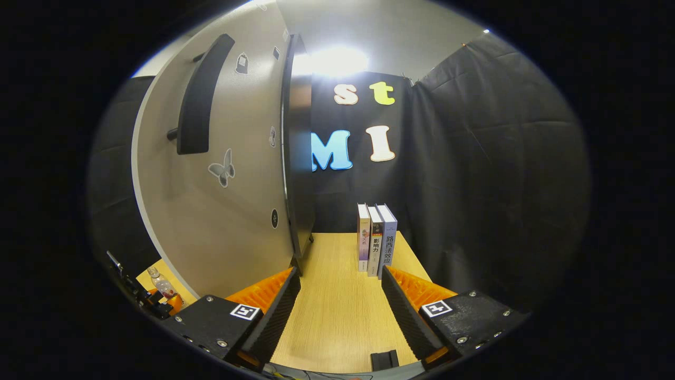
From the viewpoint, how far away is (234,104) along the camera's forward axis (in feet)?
0.565

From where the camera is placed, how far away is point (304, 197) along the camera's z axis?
53.9 cm

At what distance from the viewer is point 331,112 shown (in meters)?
1.037

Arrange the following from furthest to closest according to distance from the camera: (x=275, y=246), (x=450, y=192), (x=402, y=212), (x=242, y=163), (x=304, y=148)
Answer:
1. (x=402, y=212)
2. (x=450, y=192)
3. (x=304, y=148)
4. (x=275, y=246)
5. (x=242, y=163)

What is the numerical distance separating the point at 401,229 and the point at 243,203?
100.5cm

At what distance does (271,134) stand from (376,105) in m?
1.014

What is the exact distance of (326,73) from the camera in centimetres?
102.9

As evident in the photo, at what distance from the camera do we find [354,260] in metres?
0.564

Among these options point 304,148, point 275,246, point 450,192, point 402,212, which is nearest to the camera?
point 275,246

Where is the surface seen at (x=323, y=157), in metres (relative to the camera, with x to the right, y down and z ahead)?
(-0.094, -0.265, 1.038)

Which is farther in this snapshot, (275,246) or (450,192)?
(450,192)

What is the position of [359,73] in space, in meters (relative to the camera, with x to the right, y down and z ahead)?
(0.171, -1.115, 1.038)

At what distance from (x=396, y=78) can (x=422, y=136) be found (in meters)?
0.701

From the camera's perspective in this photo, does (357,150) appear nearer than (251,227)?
No

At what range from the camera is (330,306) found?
1.129 feet

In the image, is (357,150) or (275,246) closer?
(275,246)

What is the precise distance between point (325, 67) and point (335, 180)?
43.70 inches

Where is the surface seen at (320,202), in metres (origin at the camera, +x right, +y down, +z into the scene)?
(-0.109, 0.062, 1.045)

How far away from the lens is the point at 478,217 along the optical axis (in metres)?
0.537

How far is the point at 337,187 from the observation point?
104.1 centimetres

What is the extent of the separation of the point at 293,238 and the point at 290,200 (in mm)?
126

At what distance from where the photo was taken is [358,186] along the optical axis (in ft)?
3.400

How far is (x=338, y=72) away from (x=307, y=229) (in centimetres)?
134.6
